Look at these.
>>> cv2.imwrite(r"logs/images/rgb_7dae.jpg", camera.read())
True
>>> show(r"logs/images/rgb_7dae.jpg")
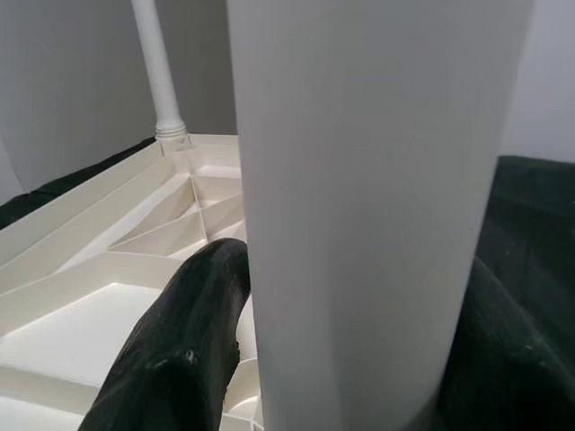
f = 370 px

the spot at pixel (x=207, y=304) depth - 0.065 metres.
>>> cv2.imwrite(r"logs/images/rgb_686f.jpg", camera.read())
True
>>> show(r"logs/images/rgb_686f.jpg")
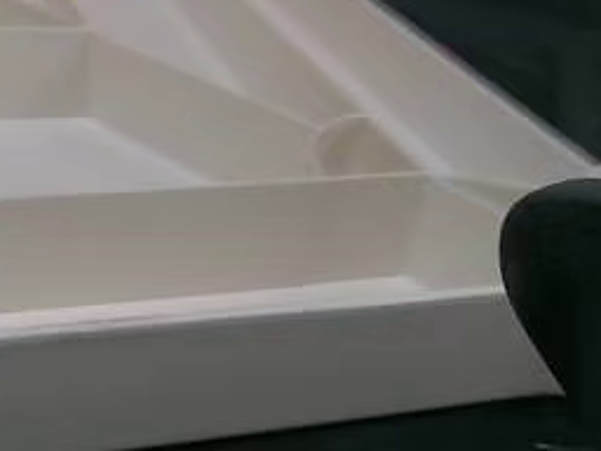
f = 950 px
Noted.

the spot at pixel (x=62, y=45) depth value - 0.286 metres.
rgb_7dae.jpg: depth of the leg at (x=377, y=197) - 0.053 metres.
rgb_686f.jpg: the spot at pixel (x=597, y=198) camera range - 0.091 metres.
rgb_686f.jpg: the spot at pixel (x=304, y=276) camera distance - 0.225 metres.
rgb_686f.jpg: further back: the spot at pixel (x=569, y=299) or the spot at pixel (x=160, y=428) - The spot at pixel (x=160, y=428).
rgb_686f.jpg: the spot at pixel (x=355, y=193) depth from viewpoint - 0.218 metres.
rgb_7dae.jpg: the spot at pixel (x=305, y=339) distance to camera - 0.061 metres.
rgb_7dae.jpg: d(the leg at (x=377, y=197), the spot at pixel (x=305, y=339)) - 0.027 metres.
